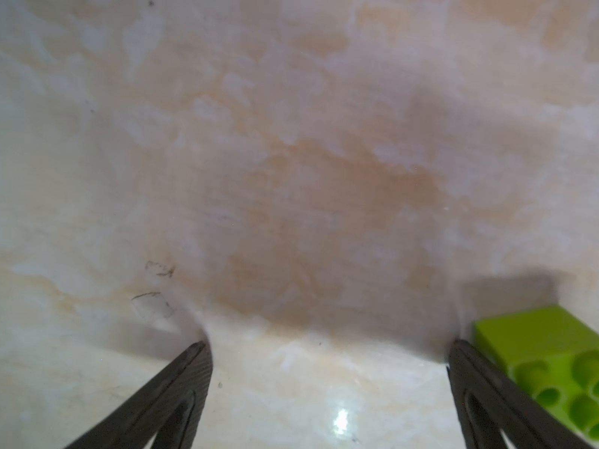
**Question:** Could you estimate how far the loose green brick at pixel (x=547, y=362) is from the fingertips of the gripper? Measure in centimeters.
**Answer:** 6.9 centimeters

